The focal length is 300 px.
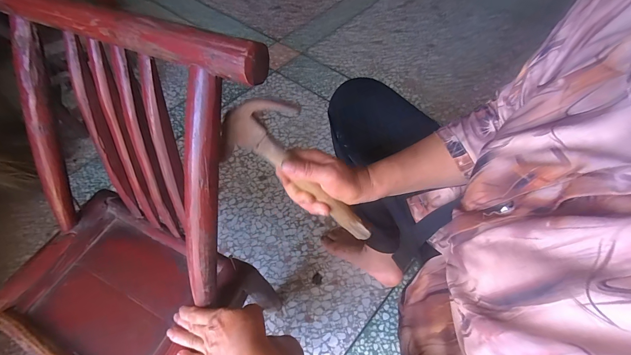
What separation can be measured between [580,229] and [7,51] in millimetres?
1241

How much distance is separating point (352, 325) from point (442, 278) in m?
0.418

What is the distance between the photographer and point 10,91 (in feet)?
4.127

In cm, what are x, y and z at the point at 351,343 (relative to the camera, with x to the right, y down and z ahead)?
(7.9, 36.9, 66.0)

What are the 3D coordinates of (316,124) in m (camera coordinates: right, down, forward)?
(0.002, -0.189, 1.048)

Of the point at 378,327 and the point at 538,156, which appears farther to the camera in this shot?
the point at 378,327

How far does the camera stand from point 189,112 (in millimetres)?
291

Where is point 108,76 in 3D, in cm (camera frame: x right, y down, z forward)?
(-25.0, -12.2, 35.7)

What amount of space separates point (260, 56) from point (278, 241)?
0.618m

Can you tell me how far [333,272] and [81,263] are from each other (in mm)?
517

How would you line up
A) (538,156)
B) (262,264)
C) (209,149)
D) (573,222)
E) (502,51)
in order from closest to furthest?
1. (573,222)
2. (538,156)
3. (209,149)
4. (262,264)
5. (502,51)

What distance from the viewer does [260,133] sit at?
333 millimetres

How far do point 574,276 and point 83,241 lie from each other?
665 millimetres

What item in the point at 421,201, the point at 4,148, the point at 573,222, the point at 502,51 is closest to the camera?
the point at 573,222

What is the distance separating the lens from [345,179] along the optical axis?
0.345 meters

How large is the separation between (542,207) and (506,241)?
3.1cm

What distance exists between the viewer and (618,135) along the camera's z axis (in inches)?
6.69

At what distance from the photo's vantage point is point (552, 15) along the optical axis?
1283mm

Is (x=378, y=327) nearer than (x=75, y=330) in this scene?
No

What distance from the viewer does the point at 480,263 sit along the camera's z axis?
0.687ft

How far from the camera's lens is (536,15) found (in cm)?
131.1

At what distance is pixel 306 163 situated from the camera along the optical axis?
1.141ft

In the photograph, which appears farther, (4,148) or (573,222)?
(4,148)
